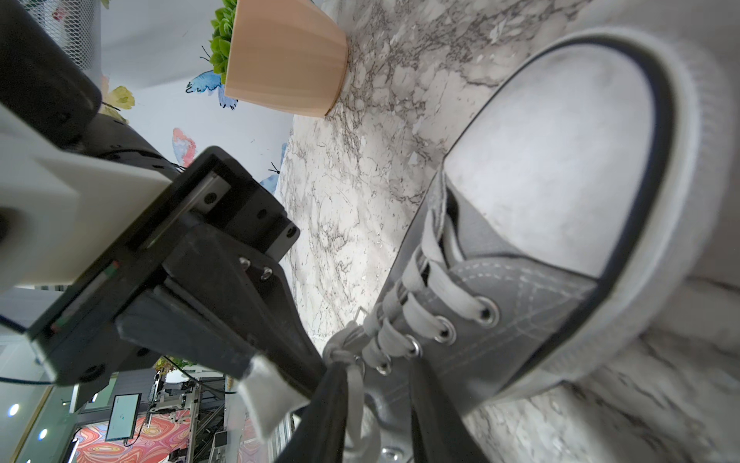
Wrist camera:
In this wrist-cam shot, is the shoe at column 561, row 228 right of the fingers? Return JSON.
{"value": true}
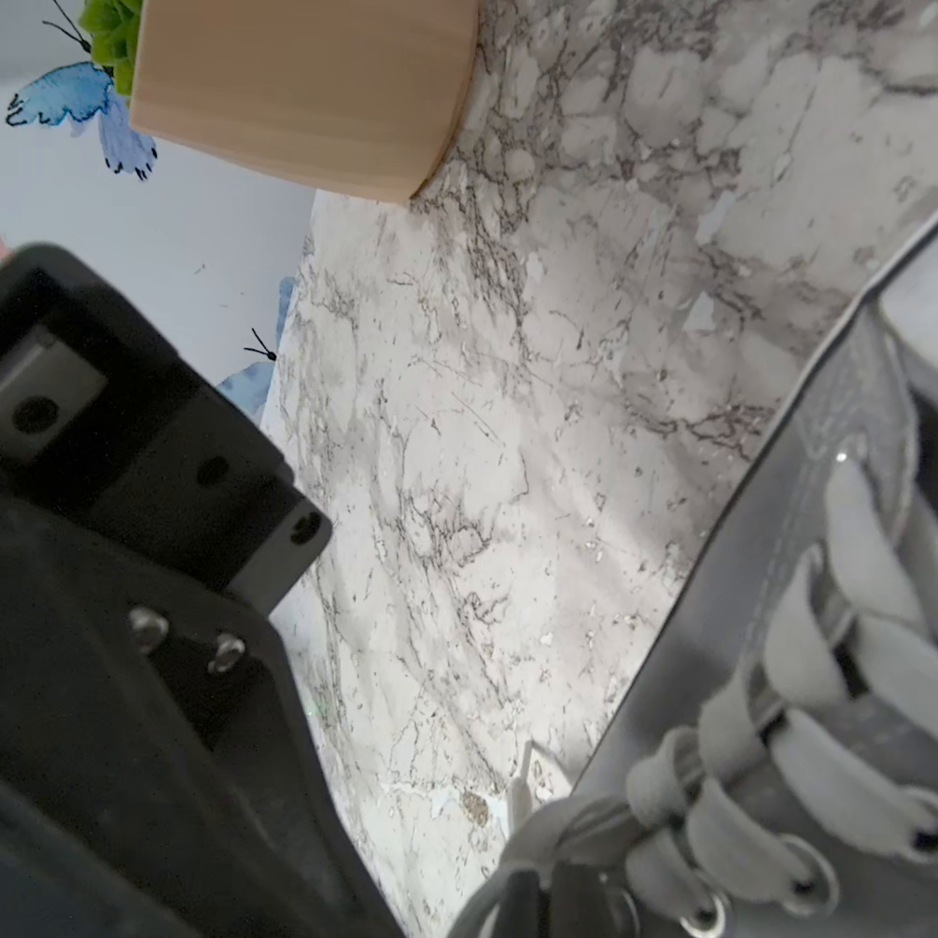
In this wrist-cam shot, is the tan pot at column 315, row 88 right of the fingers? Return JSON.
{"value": false}
